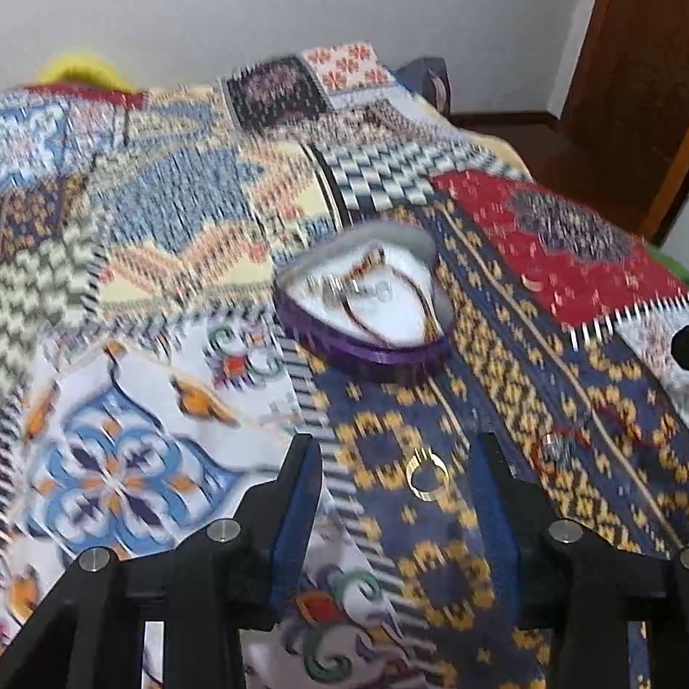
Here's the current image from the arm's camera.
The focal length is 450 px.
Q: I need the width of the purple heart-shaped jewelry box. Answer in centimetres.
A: 9
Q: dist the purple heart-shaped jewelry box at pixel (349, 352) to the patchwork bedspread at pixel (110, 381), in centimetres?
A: 12
